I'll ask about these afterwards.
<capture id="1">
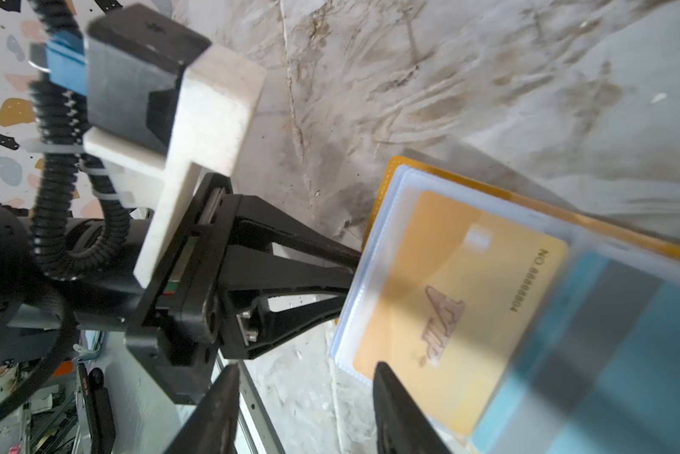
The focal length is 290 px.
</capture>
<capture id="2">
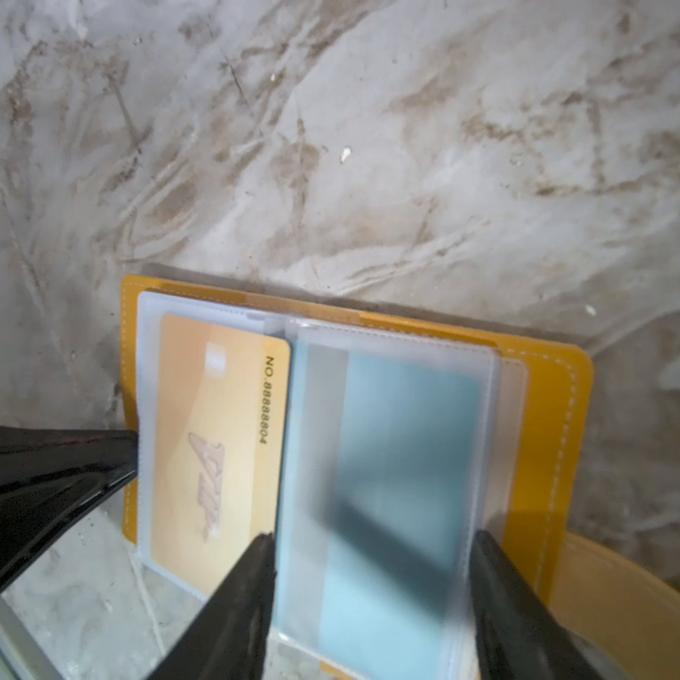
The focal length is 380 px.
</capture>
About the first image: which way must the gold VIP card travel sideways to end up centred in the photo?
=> left
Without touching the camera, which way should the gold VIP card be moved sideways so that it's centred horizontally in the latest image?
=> right
